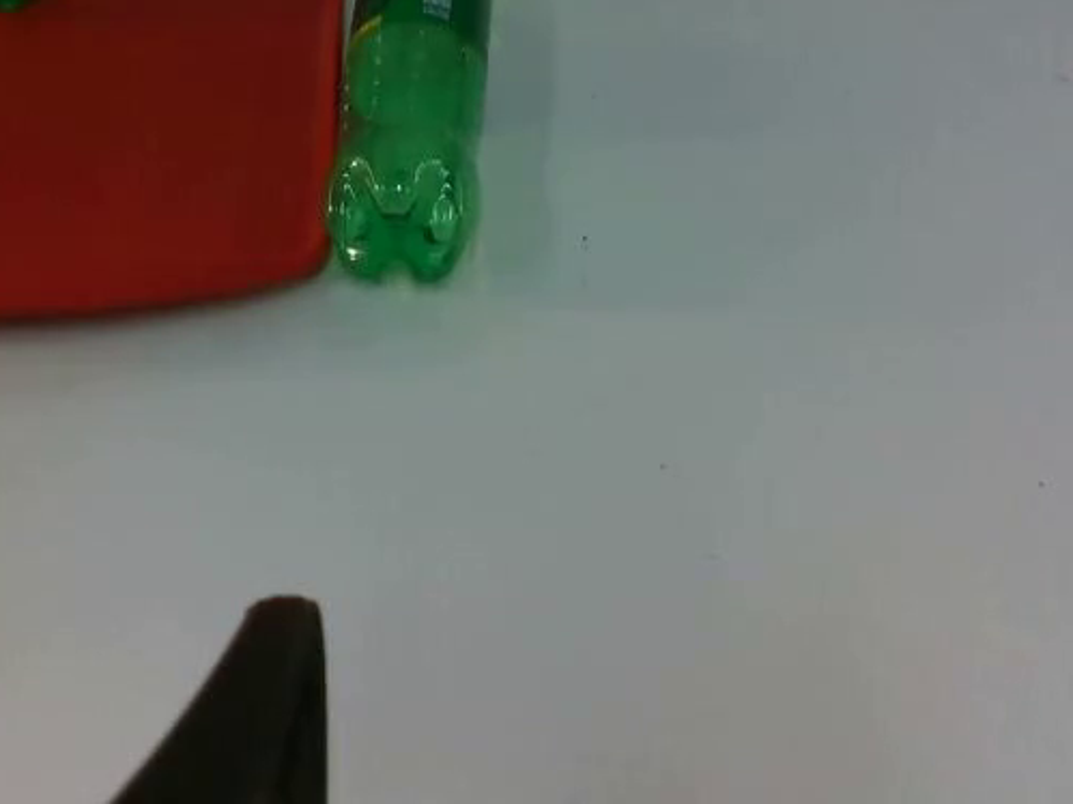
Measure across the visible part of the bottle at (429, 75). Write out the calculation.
Actual size ~ 5.6 cm
Opposite edges: (347, 65), (483, 82)
Size in pixels = sqrt((483 - 347)**2 + (82 - 65)**2) = 137 px
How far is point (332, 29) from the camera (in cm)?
61.4
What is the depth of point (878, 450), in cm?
45.5
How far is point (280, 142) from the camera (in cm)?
57.1
